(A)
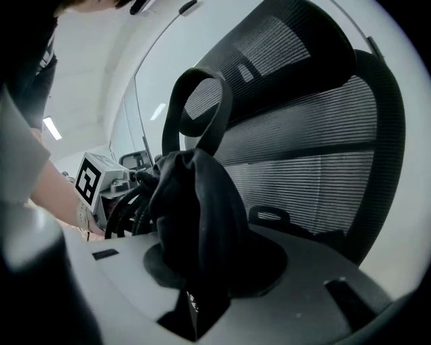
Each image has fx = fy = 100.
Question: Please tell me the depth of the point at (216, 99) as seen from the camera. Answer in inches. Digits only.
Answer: 7.5

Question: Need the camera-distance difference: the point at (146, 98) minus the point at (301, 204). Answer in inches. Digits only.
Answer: 12.8

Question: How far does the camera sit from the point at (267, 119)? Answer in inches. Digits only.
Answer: 6.3

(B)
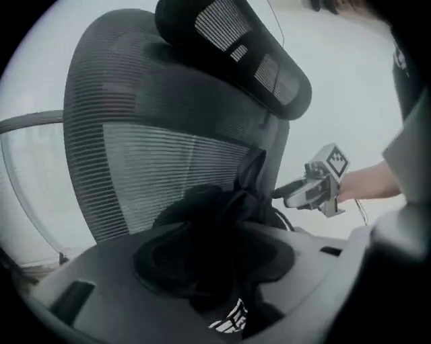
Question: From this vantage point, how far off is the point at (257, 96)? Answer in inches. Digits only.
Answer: 7.2

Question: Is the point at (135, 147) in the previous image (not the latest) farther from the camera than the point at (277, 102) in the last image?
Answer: Yes.

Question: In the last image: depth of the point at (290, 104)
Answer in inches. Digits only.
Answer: 8.3

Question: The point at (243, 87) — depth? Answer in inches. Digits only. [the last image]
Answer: 6.4

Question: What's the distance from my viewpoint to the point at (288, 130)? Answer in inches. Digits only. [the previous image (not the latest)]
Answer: 5.8

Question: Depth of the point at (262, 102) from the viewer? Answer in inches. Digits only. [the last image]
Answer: 8.0

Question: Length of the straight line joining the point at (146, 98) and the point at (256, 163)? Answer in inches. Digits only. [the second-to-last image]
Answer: 30.3

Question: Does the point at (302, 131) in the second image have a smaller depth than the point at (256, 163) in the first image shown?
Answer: No.

